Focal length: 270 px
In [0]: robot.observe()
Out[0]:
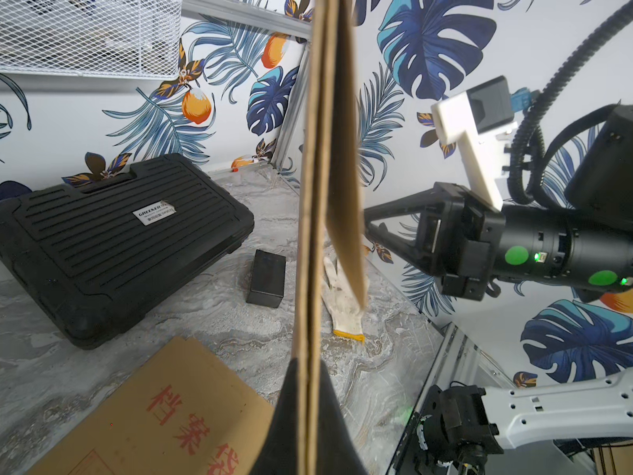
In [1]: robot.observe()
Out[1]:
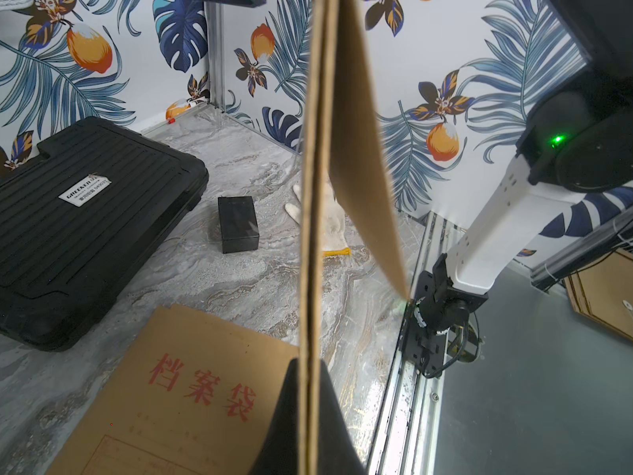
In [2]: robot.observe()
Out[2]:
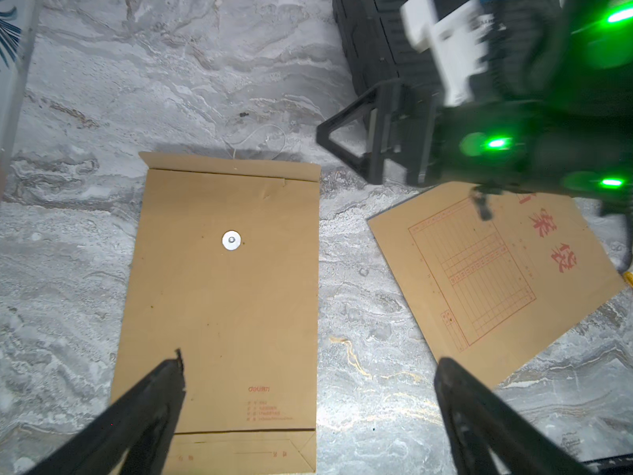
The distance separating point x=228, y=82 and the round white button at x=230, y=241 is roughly 9.1 inches.
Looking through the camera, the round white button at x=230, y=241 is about 13.9 inches away.
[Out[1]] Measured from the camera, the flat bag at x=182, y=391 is 14.7 inches away.
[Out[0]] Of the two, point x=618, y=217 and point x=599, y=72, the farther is point x=599, y=72.
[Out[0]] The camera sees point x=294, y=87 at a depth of 31.3 inches.
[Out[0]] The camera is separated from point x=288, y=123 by 33.7 inches.
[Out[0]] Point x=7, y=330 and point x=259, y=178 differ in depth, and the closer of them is point x=7, y=330.
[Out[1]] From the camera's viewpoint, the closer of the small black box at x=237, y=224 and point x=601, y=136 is point x=601, y=136.
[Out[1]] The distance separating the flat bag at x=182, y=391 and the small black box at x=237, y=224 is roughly 10.4 inches.
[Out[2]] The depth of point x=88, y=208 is 13.2 inches.
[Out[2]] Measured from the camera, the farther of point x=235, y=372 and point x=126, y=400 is point x=235, y=372.
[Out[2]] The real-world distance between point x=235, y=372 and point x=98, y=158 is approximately 12.6 inches.
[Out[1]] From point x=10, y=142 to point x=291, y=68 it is 23.1 inches.
